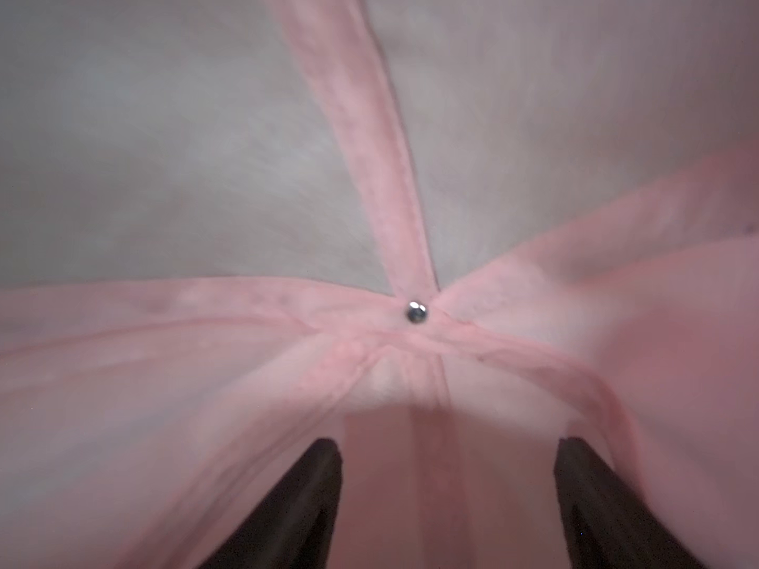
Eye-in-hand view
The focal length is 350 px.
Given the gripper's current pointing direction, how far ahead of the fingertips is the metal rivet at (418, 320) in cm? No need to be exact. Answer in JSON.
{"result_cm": 5}
